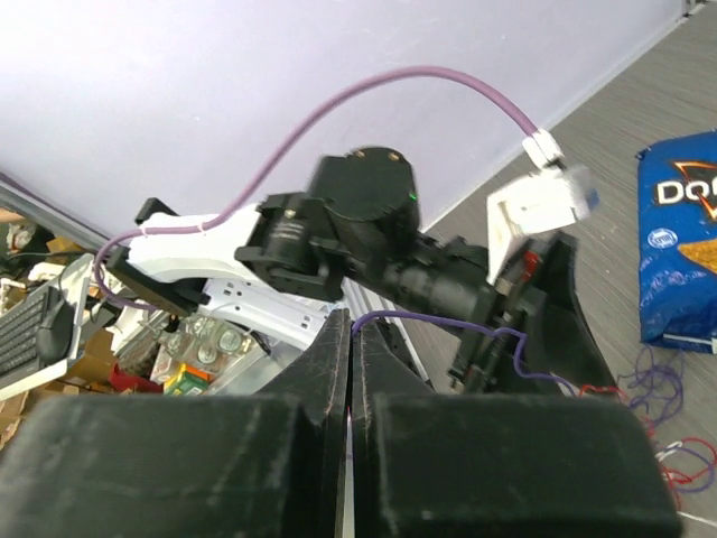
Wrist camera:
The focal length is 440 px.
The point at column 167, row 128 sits 26.2 in from the camera.
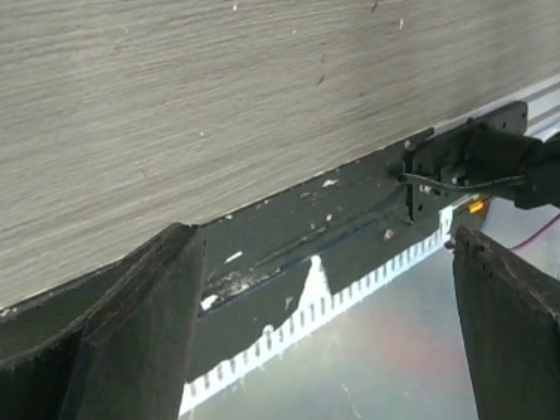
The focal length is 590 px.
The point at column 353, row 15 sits 16.1 in from the camera.
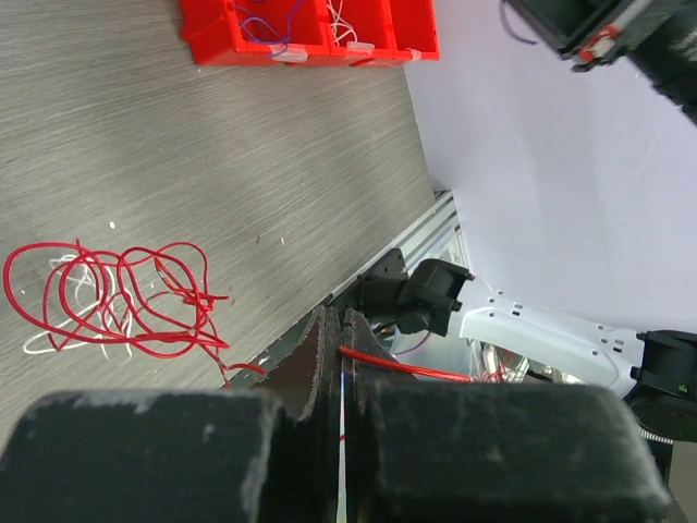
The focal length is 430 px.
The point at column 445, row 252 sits 31.2 in from the camera.
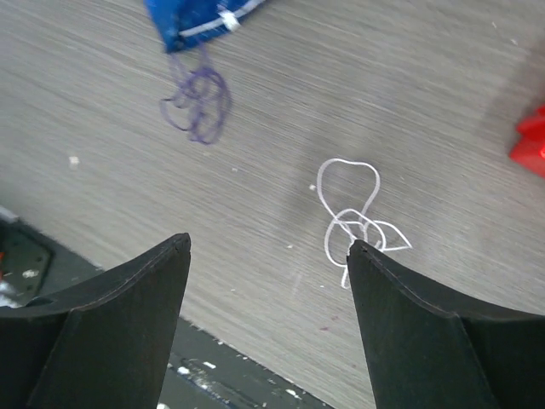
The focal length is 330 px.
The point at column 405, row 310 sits 3.4 in from the camera.
